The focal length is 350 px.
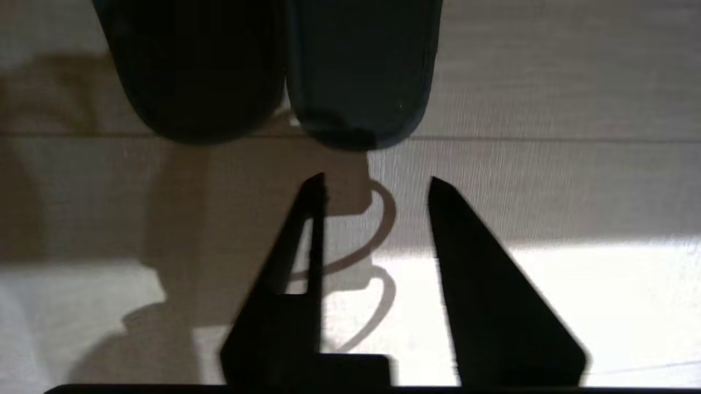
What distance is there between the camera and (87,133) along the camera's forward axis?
7.12 inches

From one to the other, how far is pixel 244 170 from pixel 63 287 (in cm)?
12.0

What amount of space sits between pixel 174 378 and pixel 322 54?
21.4cm

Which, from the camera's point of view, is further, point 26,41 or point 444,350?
point 444,350

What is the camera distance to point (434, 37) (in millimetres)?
184

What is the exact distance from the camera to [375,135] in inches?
7.65

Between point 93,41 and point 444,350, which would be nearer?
point 93,41

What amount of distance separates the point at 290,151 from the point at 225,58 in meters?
0.058

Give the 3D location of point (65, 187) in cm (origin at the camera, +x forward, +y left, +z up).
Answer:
(18.5, 14.9, 0.5)

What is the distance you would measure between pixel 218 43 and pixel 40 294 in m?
0.170

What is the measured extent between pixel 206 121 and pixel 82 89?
0.063 meters

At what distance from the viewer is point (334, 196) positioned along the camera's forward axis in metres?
0.214

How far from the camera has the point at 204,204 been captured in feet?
0.659

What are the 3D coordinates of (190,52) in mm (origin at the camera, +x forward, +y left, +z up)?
(170, 77, 70)

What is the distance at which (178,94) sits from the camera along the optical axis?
174 millimetres

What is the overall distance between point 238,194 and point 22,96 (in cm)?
11.0

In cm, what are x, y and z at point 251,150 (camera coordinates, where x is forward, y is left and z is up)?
(19.8, 5.6, 2.6)

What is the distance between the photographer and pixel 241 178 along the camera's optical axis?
0.201m

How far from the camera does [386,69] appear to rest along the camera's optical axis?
18.5cm

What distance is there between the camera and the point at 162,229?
0.200m
